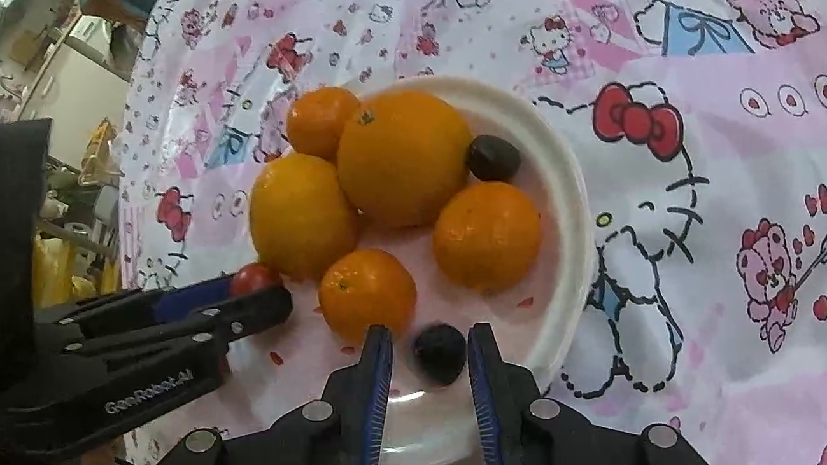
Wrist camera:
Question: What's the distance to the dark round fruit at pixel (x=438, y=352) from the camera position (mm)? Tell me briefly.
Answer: I'd estimate 141 mm.

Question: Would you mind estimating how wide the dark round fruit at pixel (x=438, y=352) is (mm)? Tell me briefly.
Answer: I'd say 23 mm.

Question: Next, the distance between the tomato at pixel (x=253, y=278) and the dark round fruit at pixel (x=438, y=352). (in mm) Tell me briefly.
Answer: About 103 mm, straight-line.

